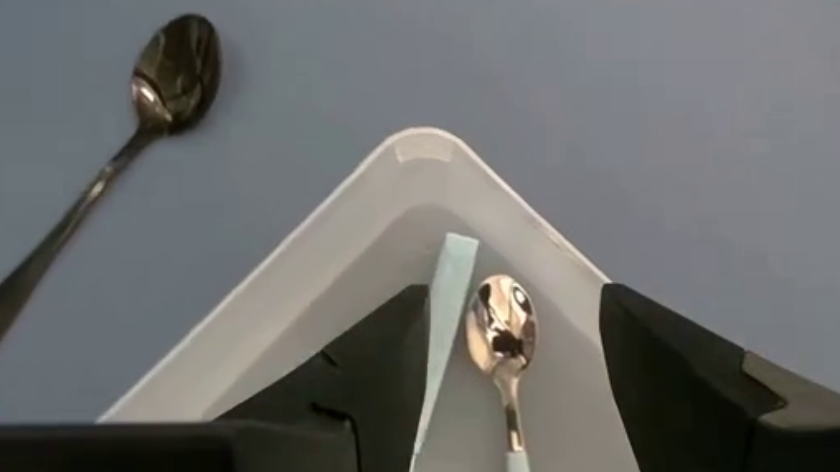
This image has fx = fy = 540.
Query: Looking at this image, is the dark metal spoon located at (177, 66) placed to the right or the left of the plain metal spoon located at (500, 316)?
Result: Left
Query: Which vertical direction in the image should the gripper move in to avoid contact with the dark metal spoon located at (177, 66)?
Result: Down
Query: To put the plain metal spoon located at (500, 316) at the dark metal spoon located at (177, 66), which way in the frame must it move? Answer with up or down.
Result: Up
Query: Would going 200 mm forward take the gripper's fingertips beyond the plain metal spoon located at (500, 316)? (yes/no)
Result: Yes
